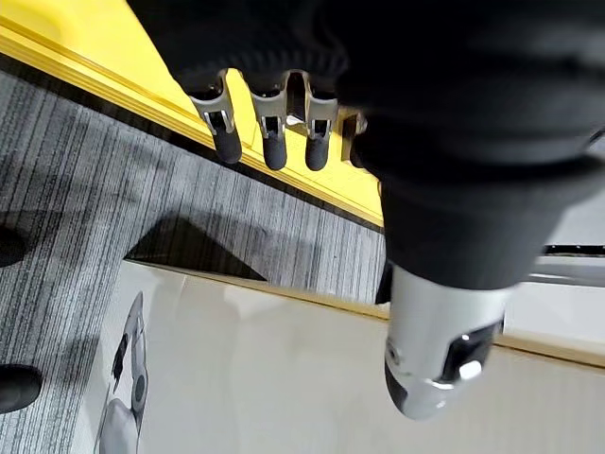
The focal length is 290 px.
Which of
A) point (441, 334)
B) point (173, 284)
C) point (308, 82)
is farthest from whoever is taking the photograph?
point (173, 284)

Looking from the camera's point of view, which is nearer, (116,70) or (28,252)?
(116,70)

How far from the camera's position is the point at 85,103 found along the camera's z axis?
50.6 cm

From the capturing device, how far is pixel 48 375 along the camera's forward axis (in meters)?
0.461

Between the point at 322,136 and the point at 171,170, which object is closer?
the point at 322,136

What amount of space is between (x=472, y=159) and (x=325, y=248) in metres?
0.878

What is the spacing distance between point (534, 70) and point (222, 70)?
7.4 cm

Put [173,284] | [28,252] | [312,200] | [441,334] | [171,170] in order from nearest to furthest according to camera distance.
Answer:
1. [441,334]
2. [173,284]
3. [28,252]
4. [171,170]
5. [312,200]

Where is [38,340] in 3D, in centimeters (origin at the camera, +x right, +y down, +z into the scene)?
(-44.4, 17.2, 45.4)

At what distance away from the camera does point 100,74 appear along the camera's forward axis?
13.63 inches

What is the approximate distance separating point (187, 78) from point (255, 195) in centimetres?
66.8

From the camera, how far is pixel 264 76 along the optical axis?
12.5 centimetres

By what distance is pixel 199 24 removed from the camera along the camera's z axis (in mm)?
62

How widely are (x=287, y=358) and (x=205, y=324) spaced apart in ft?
0.383

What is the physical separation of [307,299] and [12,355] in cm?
54.5

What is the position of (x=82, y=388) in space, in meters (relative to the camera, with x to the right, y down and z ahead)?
(-0.401, 0.270, 0.491)

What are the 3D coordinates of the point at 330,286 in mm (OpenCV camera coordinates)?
(62, 170, 930)

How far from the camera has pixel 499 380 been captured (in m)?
0.104

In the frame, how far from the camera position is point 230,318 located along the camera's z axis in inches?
9.32

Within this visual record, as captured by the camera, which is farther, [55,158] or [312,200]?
[312,200]

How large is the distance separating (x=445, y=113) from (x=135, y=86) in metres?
0.449

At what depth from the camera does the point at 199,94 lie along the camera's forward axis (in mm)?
113

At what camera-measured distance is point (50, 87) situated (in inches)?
18.61
